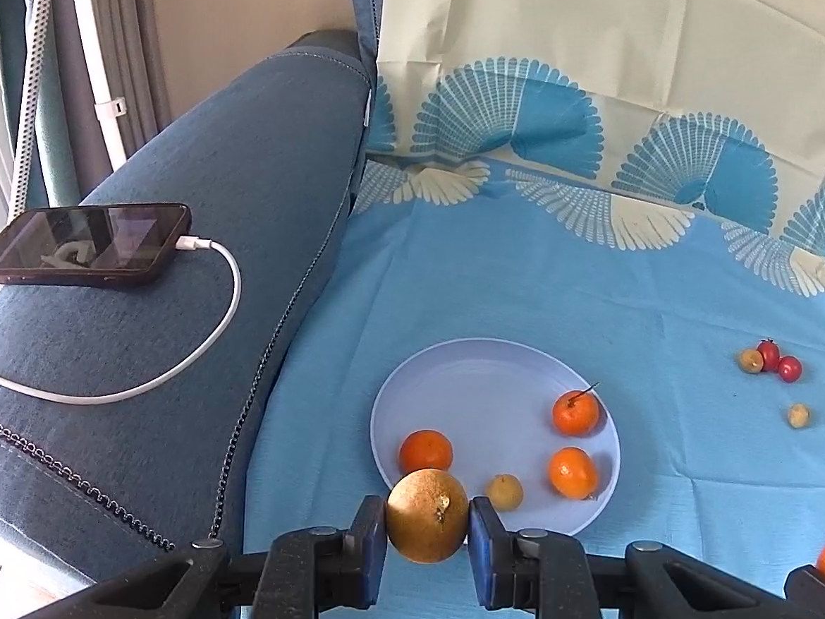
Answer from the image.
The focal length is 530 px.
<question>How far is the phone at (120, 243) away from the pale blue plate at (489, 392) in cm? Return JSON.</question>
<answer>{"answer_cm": 31.3}</answer>
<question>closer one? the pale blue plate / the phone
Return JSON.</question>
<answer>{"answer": "phone"}</answer>
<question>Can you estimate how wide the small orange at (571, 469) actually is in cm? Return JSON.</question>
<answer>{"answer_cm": 3.5}</answer>
